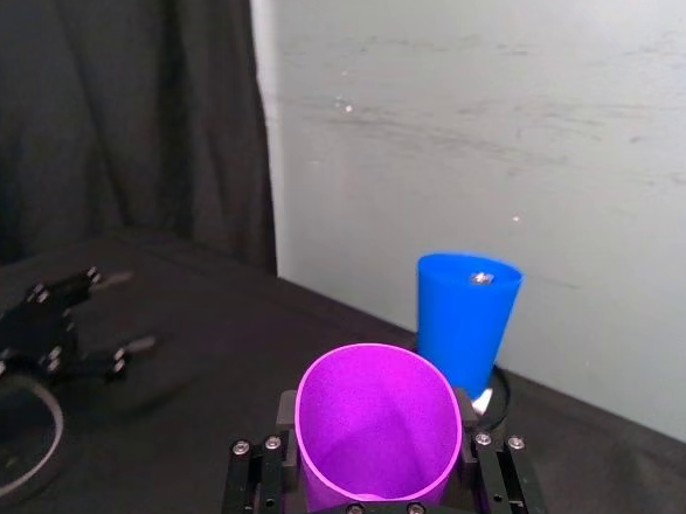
The blue cup at (466, 315) lies at roughly 26 cm from the camera.
Of point (636, 412) and point (399, 418), the lower depth value goes to point (399, 418).
As for the purple cup at (376, 426) and point (399, 311), the farther away is point (399, 311).
From the look of it, point (217, 82) is 84 cm from the camera.
The distance between the lens and point (234, 127) is 88 cm.
The blue cup at (466, 315) lies at a distance from the purple cup at (376, 426) of about 11 cm.
Point (655, 317) lies at a distance from point (506, 101) of about 37 cm.
From the lens, point (655, 317) is about 64 cm away.
